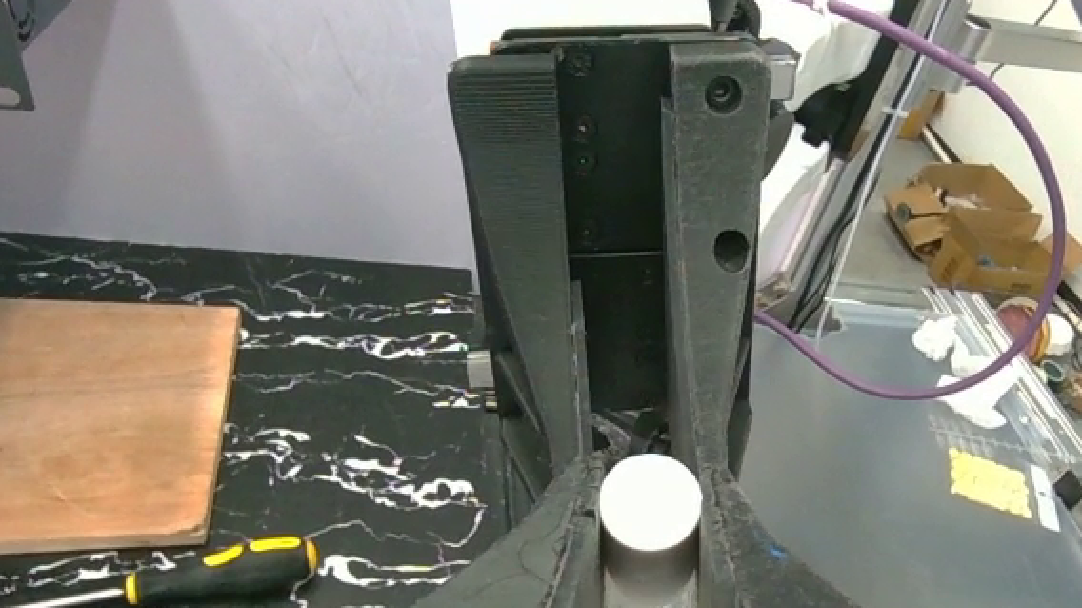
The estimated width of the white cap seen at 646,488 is 15 millimetres.
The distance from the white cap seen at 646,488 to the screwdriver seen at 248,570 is 457 millimetres.
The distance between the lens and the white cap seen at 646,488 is 123 millimetres.
